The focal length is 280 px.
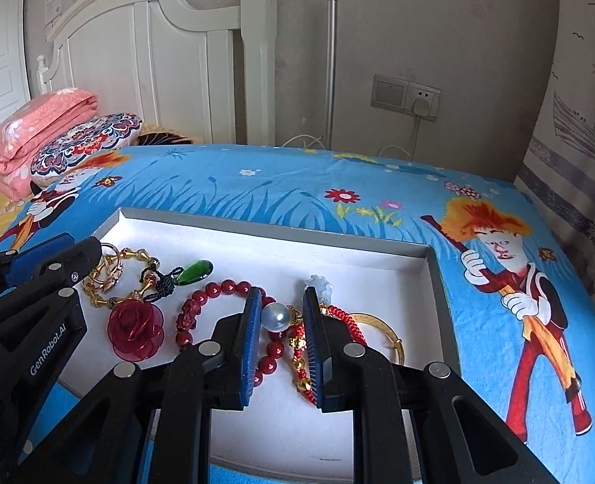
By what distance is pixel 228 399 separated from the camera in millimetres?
62

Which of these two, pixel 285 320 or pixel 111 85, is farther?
pixel 111 85

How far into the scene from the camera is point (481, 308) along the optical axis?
0.660 feet

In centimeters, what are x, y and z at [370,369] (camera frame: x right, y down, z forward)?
(2.0, 3.4, 6.8)

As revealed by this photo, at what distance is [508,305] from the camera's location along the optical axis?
7.91 inches

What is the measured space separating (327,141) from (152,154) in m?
0.434

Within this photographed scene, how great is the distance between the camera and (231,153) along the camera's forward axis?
40.0 cm

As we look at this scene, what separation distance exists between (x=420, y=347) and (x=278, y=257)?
0.436 ft

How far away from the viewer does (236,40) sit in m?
0.603

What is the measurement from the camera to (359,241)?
21.7 cm

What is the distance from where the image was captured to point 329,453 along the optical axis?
0.123 meters

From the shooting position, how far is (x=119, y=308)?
16.1 cm

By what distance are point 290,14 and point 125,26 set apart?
0.627m

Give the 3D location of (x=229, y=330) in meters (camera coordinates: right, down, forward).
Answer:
(-0.022, 0.030, 0.087)

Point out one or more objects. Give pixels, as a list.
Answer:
- tangled bracelets (243, 288)

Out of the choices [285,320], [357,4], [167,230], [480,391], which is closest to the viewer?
[285,320]

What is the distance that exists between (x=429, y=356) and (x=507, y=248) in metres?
0.201

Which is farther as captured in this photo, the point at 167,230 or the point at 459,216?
the point at 459,216
